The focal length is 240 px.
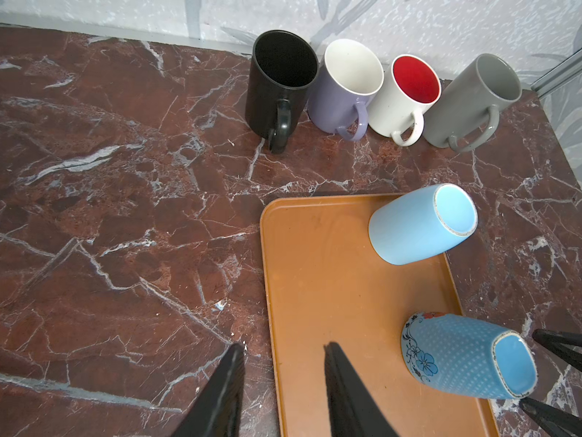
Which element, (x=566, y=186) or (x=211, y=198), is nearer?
(x=211, y=198)

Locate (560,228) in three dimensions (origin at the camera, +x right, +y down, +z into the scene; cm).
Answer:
(50.5, 1.7, 47.4)

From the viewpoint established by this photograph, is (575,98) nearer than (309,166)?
No

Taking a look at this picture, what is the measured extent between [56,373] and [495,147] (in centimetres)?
73.0

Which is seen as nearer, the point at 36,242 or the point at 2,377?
the point at 2,377

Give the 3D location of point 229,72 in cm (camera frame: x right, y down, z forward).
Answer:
(-9.6, -21.2, 37.7)

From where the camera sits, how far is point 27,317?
23.1 cm

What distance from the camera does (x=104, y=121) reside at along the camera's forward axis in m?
0.305

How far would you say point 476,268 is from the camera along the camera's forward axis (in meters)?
0.393

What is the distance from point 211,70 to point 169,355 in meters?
0.362

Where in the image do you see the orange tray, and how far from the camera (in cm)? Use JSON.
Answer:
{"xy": [314, 283], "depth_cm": 31.3}

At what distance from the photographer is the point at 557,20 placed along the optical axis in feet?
1.586

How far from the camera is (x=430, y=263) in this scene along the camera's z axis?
368mm

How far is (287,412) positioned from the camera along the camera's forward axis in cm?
26.3

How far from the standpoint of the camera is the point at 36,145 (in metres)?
0.276

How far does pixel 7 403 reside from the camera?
21.1 centimetres

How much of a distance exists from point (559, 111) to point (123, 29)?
0.933 meters

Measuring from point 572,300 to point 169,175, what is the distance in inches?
26.21
